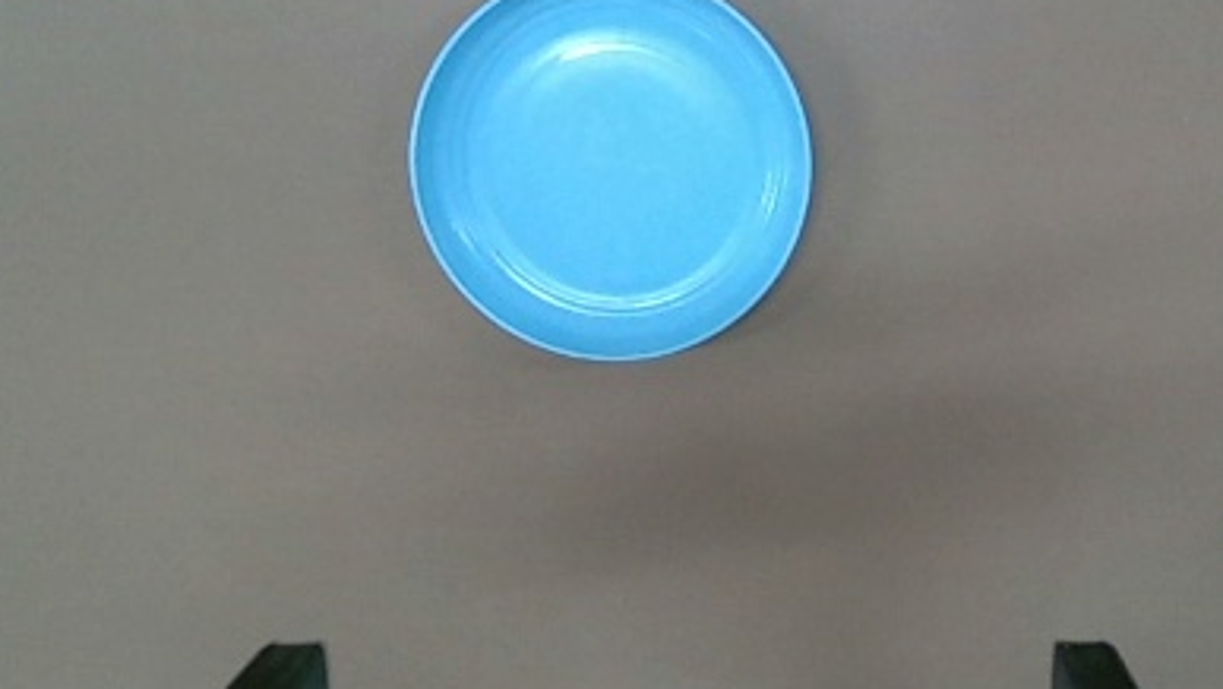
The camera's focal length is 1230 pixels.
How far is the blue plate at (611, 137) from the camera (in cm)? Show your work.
Real span ≈ 19.7 cm
Edges: (412, 162), (810, 162)
Apparent span = 810 - 412 = 398 px
Depth = focal length * real span / apparent span = 1230 * 19.7 / 398 = 60.9 cm
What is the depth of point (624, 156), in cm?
62.1
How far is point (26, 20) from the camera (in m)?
0.613
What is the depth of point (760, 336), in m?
0.643
